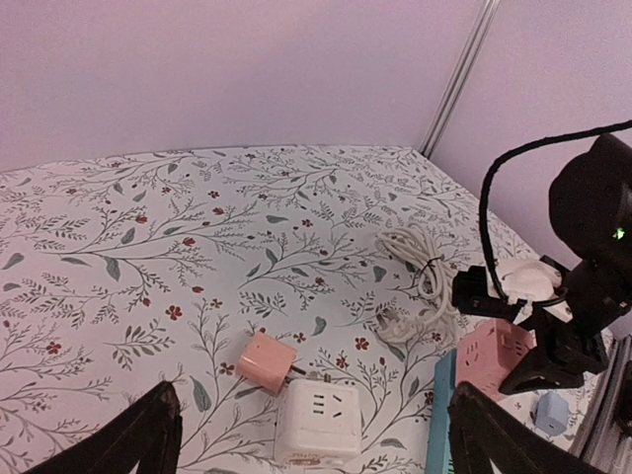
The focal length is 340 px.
Out of the point at (433, 193) and the point at (450, 88), which one is the farther away?
Answer: The point at (450, 88)
Estimate how far the point at (248, 440) lies from the point at (450, 88) in the physical scene. I need it in m.
Answer: Roughly 0.894 meters
The point at (248, 440) closer than the point at (486, 62)? Return a boolean.
Answer: True
Which lies at a shorter distance from the camera: the point at (548, 375) or the point at (314, 140)?
Answer: The point at (548, 375)
What's the spatial distance between the point at (314, 140) and the point at (254, 121)? I need it in m.
Answer: Roughly 0.154 meters
